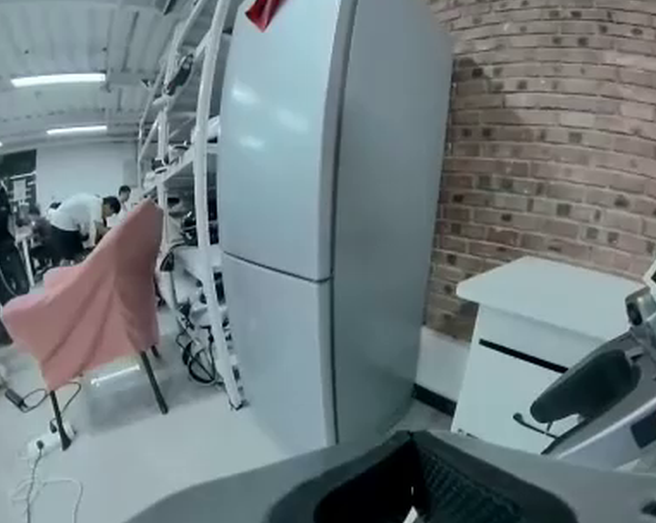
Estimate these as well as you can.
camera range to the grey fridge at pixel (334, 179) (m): 0.545
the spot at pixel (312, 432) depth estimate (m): 0.677
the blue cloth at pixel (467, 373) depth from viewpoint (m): Can't see any blue cloth.
